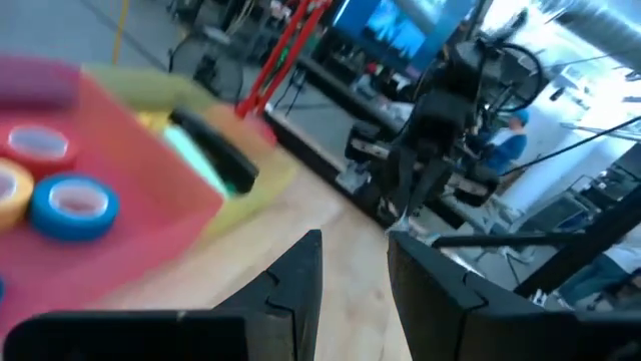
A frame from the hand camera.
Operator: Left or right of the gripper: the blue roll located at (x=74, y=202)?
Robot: left
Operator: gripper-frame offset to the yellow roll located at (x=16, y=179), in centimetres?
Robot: left: 26.2 cm, then down: 3.1 cm, then forward: 15.1 cm
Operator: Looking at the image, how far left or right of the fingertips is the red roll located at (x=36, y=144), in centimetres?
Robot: left: 28.6 cm
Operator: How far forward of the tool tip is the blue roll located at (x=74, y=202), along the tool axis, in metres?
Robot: 0.166 m
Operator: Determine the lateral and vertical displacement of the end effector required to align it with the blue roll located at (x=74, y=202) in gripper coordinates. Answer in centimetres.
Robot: left: 23.2 cm, then down: 5.7 cm
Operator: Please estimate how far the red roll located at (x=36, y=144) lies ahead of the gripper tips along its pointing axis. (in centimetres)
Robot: 20.5 cm
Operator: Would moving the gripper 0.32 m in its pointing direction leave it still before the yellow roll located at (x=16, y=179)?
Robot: no
